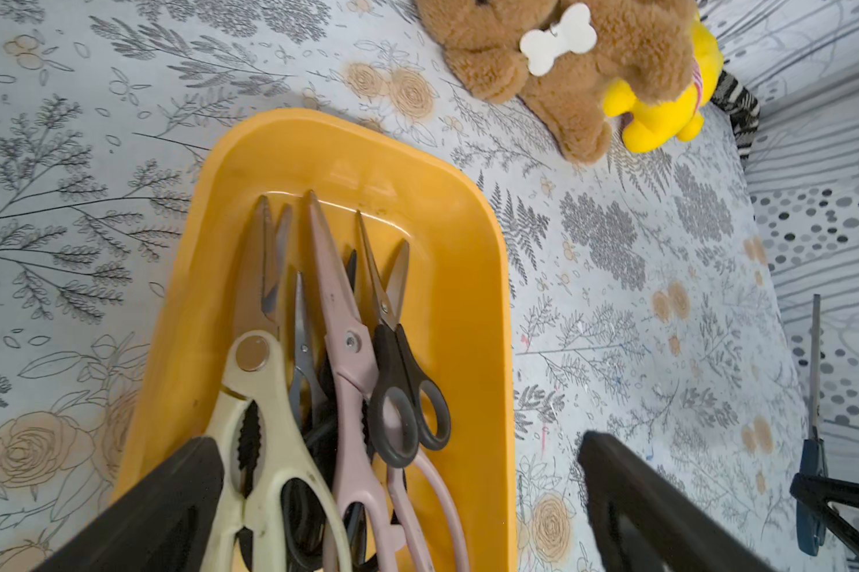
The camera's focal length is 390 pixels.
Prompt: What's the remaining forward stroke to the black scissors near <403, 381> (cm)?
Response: Approx. 9.0 cm.

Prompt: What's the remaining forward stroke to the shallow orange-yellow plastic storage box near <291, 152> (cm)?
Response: Approx. 13.8 cm.

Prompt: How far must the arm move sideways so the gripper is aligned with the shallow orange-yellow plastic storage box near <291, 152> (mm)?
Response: For the shallow orange-yellow plastic storage box near <291, 152>: 53 mm to the left.

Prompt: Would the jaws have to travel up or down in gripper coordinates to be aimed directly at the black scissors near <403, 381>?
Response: To aim directly at the black scissors near <403, 381>, the end effector must shift, in its own frame, down.

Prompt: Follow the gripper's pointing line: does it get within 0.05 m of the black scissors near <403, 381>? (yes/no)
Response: No

